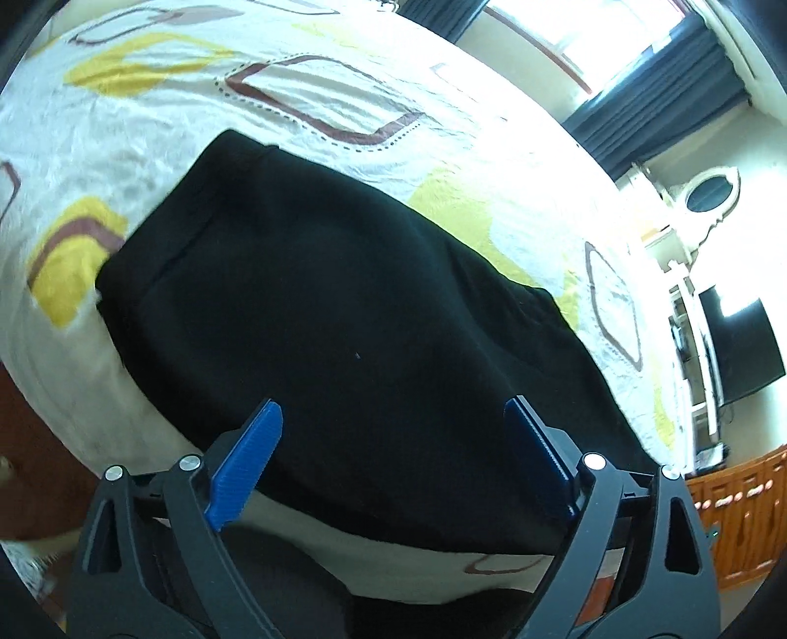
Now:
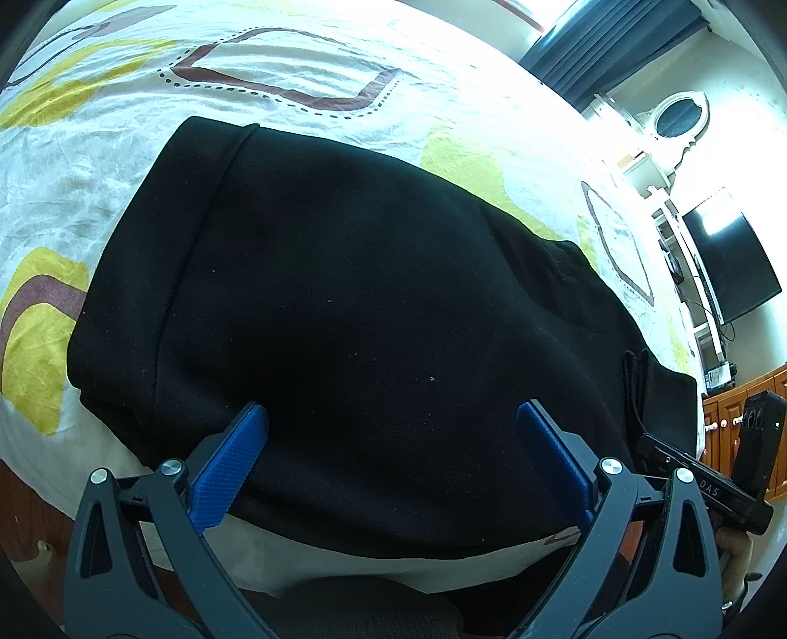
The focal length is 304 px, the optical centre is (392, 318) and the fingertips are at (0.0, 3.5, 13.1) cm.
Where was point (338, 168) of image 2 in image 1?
[329, 190]
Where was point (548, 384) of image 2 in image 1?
[489, 412]
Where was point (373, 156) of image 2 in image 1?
[362, 184]
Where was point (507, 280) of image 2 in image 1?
[458, 306]
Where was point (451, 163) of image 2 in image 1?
[441, 203]
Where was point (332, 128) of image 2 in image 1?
[341, 157]
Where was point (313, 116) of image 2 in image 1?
[329, 145]
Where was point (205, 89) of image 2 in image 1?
[248, 105]
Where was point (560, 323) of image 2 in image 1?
[511, 359]
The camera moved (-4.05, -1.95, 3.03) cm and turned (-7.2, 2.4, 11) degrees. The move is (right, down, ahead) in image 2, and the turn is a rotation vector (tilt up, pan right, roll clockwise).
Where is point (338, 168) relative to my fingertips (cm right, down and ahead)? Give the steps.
Same point in image 1: (329, 190)
Lens distortion: large, but it has little effect on this depth
With the camera's turn undone = (329, 190) rotated by (7.2, -2.4, -11) degrees = (282, 158)
Shift in x = 282 − 338 = -56 px
Pixels from centre = 282 − 392 = -110 px
Depth = (focal length × move right − pixels from centre × move ahead) ÷ shift = (304 × (-4.05) − (-110) × 3.03) ÷ (-56) = (-1231.2 − (-333.3)) ÷ (-56) = -897.9 ÷ (-56) = 16.0 cm
Right of the camera ≈ -3.2 cm
Down from the camera ≈ -8.7 cm
Offset = (right, down, depth) − fingertips = (-3.2, -8.7, 16.0) − (0.0, 3.5, 13.1) = (-3.2, -12.2, 2.9) cm
Would the fingertips close on that exact spot? no
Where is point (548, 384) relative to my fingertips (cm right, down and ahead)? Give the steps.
Same point in image 1: (489, 412)
Lens distortion: too large to triangulate
Estimated depth ≈ 16.1 cm
Right of the camera ≈ 9.3 cm
Down from the camera ≈ 3.9 cm
Offset = (right, down, depth) − fingertips = (9.3, 3.9, 16.1) − (0.0, 3.5, 13.1) = (9.3, 0.4, 3.0) cm
Would the fingertips close on that exact spot? no
